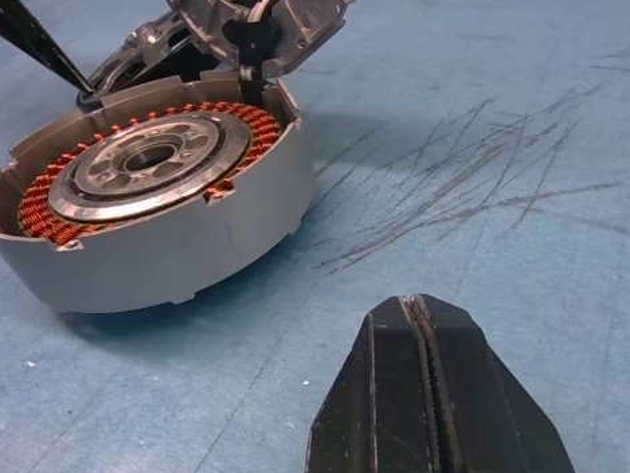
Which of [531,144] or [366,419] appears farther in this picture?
[531,144]

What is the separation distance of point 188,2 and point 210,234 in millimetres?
103

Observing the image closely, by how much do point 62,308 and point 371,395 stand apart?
0.112 m

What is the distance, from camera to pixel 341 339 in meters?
0.137

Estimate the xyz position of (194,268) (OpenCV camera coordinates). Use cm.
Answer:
(-3.1, 0.8, 14.1)

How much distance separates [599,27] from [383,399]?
9.86 inches

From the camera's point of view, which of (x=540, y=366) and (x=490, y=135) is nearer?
(x=540, y=366)

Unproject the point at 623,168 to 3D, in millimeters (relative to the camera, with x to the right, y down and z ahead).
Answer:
(100, -22, 165)

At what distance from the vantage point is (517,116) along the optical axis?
8.00 inches

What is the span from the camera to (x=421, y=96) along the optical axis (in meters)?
0.231

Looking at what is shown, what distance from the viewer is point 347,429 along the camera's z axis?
66 millimetres

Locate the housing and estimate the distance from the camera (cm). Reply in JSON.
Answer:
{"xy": [144, 187], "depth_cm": 15.5}

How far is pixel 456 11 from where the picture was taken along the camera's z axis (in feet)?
0.984

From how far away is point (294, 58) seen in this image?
0.582 feet

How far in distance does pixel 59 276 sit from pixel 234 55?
98 millimetres

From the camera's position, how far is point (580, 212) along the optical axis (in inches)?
6.09

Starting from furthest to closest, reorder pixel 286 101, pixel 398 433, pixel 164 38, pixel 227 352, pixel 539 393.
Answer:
1. pixel 164 38
2. pixel 286 101
3. pixel 227 352
4. pixel 539 393
5. pixel 398 433

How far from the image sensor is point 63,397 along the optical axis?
0.479 ft
